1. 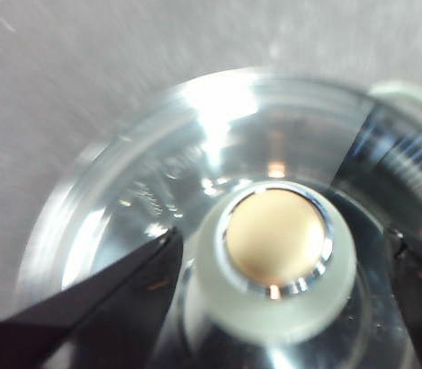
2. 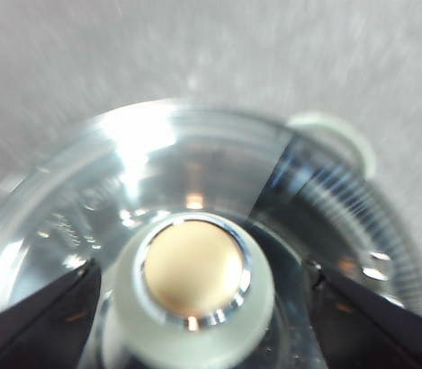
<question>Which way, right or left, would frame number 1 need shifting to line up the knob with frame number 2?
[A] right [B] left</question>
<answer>[B]</answer>
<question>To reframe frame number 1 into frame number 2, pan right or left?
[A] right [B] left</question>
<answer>[A]</answer>
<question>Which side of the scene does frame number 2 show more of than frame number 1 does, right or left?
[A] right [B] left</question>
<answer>[A]</answer>
